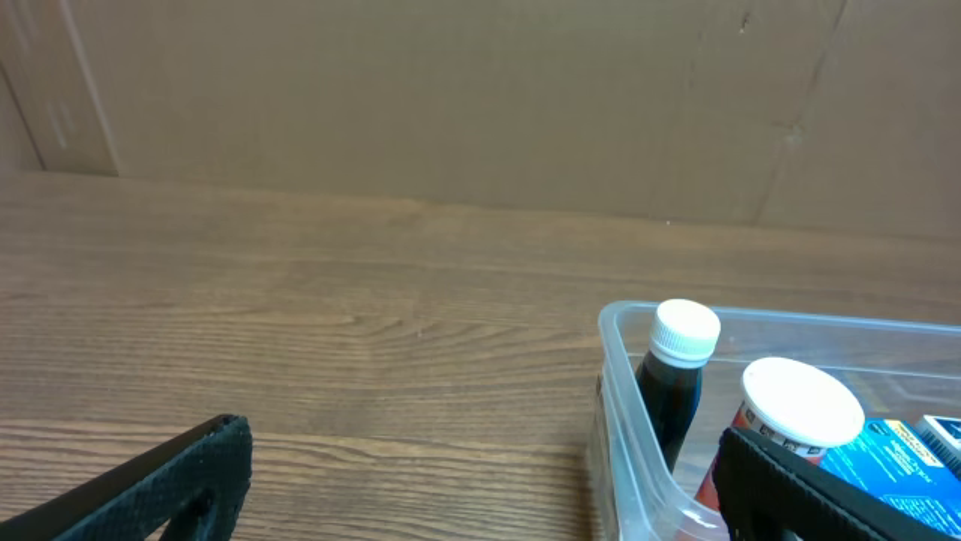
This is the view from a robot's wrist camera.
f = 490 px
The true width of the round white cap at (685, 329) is 0.028 metres.
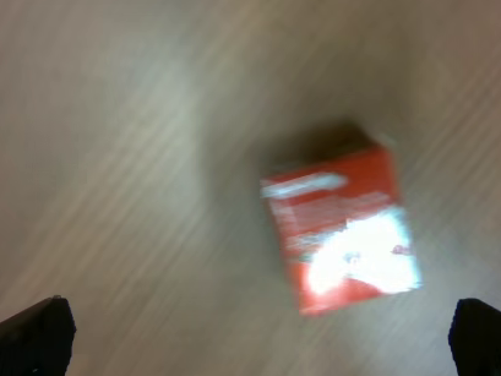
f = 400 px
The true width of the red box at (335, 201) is 0.069 metres.
